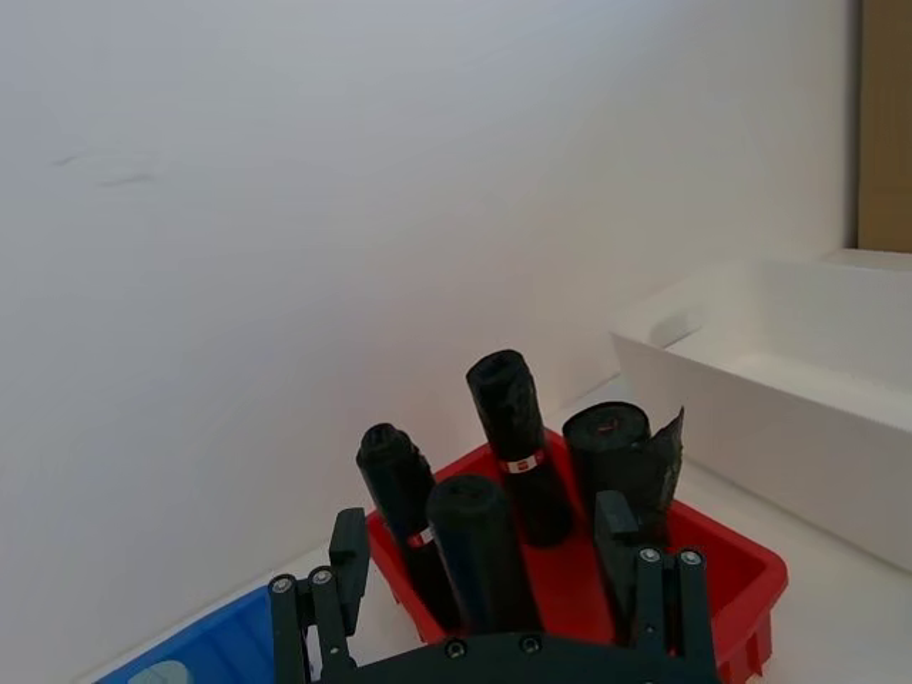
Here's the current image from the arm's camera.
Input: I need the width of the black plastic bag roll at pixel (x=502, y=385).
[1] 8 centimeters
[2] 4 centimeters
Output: [2] 4 centimeters
